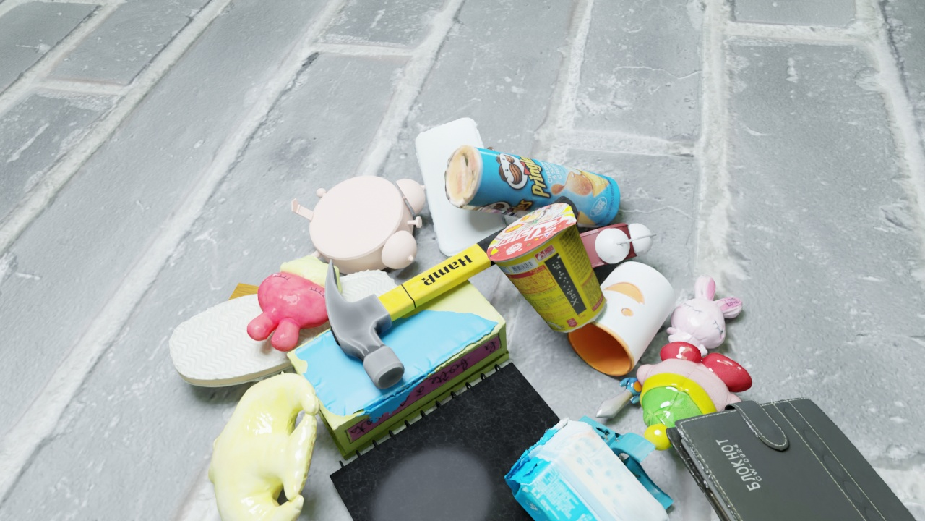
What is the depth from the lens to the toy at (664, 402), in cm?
67.3
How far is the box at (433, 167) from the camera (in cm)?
89.2
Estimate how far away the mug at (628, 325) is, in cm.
74.5
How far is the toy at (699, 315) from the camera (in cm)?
75.9
